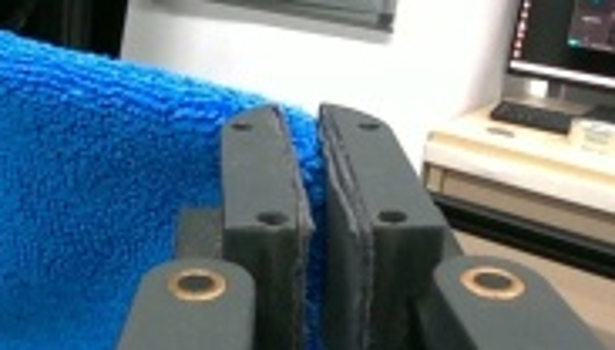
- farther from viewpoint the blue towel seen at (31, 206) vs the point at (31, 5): the point at (31, 5)
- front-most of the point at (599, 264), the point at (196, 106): the point at (196, 106)
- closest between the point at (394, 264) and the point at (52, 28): the point at (394, 264)
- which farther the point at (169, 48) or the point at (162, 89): the point at (169, 48)
